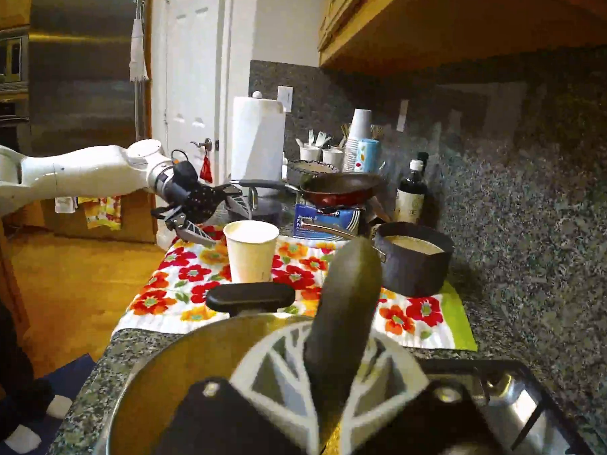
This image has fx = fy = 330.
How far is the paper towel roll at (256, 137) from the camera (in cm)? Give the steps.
True size ≈ 15.2 cm
Edges: (232, 137), (283, 139)
Size in pixels = sqrt((283 - 232)^2 + (139 - 137)^2) = 51 px
Depth = focal length * true size / size in pixels = 330 * 15.2 / 51 = 98.4 cm
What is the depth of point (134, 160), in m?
0.63
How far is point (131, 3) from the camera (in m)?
1.77
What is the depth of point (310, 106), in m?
1.50
